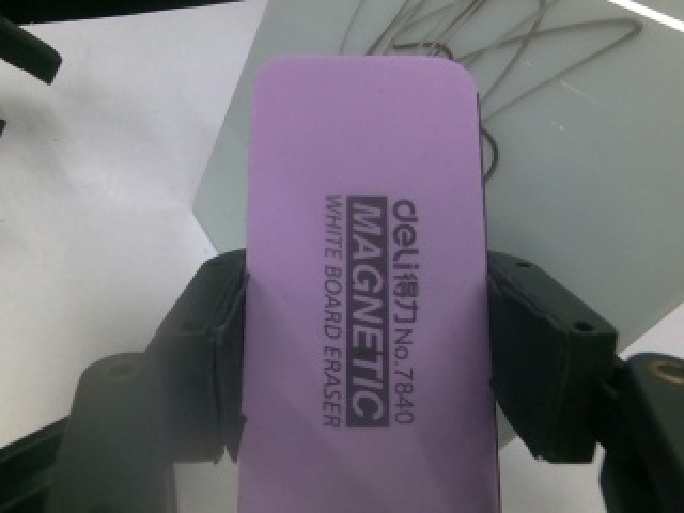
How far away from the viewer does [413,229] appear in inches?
3.24

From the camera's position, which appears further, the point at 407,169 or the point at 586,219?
the point at 586,219

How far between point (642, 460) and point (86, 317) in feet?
0.80

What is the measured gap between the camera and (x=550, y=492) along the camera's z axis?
8.50 inches

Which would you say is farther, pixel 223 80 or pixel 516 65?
pixel 223 80

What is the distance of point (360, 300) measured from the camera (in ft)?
0.26

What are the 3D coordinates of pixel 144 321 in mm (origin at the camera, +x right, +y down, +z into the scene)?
(-104, 34, 239)

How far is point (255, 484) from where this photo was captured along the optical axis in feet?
0.26

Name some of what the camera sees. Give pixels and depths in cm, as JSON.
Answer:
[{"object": "eraser", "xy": [366, 278], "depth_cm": 8.1}]

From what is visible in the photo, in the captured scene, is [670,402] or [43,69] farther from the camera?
[43,69]

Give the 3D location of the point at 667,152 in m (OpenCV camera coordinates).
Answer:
(0.084, -0.027, 0.123)

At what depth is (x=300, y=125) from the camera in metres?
0.09

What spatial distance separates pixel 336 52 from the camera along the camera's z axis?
19.7 cm

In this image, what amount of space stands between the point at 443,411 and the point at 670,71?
0.11m

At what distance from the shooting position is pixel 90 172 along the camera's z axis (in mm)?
304

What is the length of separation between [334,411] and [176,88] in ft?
1.23

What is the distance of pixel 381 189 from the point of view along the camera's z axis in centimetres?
8.3

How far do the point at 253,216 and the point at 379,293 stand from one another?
1.03 inches
